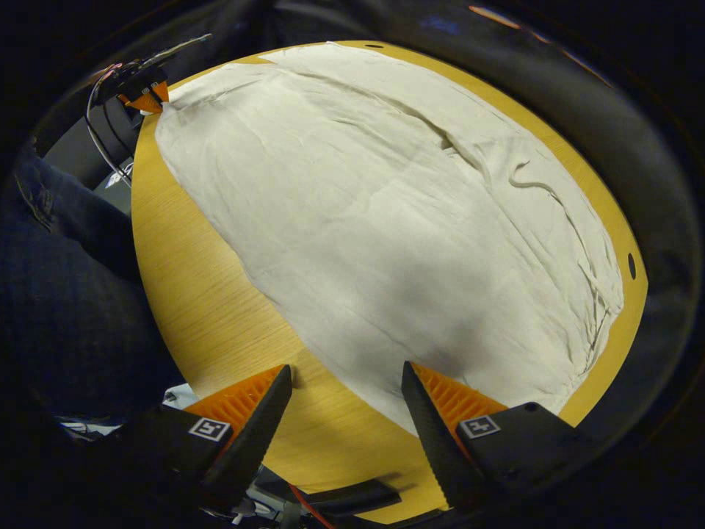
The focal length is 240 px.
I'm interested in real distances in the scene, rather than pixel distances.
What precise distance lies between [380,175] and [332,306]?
12.3 cm

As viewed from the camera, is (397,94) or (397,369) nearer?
(397,369)

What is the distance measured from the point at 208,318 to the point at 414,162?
0.728 ft

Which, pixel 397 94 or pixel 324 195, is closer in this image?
pixel 324 195

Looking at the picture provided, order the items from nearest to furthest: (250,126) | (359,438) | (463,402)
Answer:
(463,402) < (359,438) < (250,126)

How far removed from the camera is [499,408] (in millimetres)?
74

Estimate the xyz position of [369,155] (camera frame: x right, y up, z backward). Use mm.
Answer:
(16, 108, -186)

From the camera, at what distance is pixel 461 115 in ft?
0.717

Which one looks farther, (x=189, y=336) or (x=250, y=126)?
(x=250, y=126)

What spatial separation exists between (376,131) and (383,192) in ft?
0.287

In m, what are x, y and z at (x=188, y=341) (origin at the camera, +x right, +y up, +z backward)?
(-0.125, -0.066, -0.139)

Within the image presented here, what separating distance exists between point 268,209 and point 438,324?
6.11 inches

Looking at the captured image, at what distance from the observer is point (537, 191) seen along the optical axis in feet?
0.633

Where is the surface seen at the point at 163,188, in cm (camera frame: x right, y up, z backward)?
(-19.4, 9.1, -17.2)

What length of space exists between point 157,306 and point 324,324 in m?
0.144

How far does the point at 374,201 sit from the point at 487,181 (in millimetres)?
119

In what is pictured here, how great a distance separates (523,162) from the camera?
204 millimetres

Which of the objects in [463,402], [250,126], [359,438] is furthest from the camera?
[250,126]

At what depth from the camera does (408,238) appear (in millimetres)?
165

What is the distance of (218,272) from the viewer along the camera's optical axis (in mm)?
154

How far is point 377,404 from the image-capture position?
0.444ft

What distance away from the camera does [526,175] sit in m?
0.197

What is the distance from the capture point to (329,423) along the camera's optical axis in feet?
0.429
